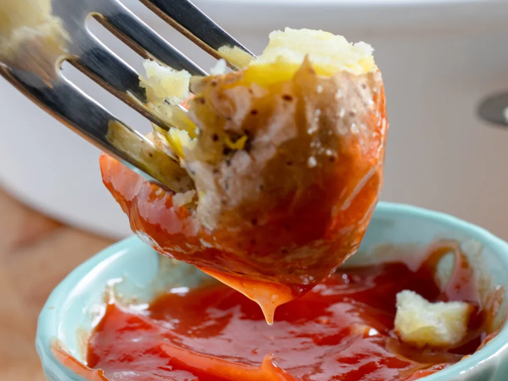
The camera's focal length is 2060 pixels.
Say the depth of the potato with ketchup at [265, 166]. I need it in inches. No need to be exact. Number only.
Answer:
12
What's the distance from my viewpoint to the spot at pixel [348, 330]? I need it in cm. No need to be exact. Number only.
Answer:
35
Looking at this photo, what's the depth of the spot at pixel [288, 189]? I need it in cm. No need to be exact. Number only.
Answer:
31
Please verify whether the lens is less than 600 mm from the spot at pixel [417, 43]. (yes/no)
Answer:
yes
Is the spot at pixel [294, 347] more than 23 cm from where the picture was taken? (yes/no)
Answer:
yes
